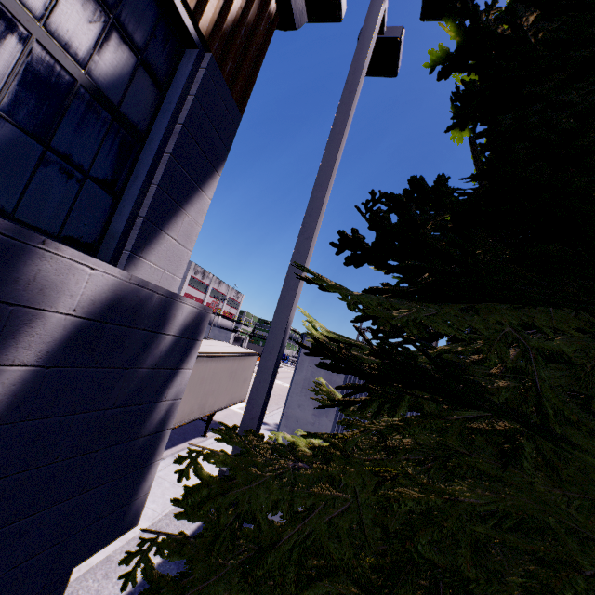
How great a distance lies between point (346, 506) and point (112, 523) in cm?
145

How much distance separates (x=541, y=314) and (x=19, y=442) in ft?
10.2

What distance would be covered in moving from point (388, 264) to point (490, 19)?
2350mm

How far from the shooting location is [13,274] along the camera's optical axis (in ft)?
3.23

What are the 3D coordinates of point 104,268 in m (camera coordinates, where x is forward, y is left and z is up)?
(1.29, 0.84, 0.13)

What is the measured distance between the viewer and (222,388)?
14.0 meters

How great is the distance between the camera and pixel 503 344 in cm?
183

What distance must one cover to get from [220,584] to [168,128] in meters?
2.84

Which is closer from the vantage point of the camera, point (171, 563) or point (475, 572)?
point (475, 572)

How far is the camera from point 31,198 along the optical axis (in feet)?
4.16

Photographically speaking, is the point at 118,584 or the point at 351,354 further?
the point at 118,584

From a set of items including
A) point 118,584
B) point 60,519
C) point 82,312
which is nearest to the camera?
point 82,312

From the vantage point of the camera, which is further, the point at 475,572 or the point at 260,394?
the point at 260,394

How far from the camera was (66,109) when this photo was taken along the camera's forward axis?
131 centimetres

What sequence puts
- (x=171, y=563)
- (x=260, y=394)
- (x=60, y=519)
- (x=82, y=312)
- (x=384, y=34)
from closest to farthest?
(x=82, y=312) < (x=60, y=519) < (x=260, y=394) < (x=384, y=34) < (x=171, y=563)

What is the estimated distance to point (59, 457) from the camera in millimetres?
1299

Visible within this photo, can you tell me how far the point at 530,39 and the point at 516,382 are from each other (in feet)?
9.94

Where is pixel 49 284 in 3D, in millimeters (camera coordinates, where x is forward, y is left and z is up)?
(1098, 914, 50)

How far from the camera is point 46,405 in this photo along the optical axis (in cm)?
119

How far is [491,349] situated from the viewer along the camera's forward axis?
68.3 inches

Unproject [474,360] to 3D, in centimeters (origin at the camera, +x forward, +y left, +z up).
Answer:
(254, -151, -54)

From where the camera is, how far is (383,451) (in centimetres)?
260

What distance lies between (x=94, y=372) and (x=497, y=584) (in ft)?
6.90
